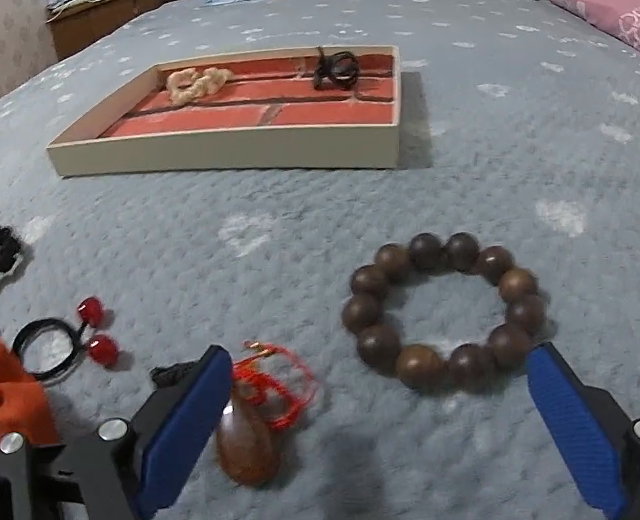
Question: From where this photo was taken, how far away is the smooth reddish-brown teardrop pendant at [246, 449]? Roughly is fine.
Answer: 13 cm

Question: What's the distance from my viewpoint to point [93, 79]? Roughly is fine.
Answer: 64 cm

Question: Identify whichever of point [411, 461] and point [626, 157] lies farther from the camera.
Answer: Point [626, 157]

